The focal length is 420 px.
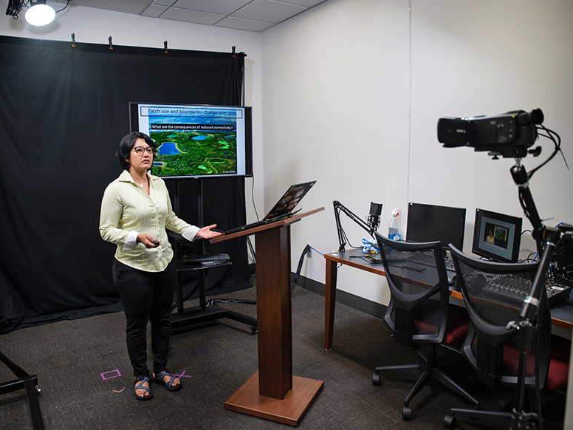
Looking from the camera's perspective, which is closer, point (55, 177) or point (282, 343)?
point (282, 343)

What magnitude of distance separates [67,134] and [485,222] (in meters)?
3.63

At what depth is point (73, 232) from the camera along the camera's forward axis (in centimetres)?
398

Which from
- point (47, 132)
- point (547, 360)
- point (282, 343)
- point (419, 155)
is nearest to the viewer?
point (547, 360)

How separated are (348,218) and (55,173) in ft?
9.05

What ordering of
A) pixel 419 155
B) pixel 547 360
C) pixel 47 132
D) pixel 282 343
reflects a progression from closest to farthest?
1. pixel 547 360
2. pixel 282 343
3. pixel 419 155
4. pixel 47 132

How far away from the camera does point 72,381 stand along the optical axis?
9.04ft

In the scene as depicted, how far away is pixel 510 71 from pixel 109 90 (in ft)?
11.3

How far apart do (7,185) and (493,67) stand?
157 inches

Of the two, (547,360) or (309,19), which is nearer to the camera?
(547,360)

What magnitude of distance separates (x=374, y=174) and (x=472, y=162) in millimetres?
917

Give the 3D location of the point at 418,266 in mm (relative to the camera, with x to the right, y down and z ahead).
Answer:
(798, 311, 2546)

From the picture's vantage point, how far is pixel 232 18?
4371 mm

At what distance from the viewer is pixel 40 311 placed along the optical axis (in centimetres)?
387

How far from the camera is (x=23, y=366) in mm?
2987

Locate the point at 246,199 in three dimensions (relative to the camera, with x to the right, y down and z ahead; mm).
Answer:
(-471, -189, 4989)

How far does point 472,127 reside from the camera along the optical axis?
5.53 ft

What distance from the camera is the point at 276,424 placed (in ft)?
7.44

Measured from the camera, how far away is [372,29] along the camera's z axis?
3.49 m

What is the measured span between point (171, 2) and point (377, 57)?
77.4 inches

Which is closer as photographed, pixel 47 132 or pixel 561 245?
pixel 561 245

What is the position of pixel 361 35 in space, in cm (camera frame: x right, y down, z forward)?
(64, -154, 360)

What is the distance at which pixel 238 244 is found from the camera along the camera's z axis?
4808mm
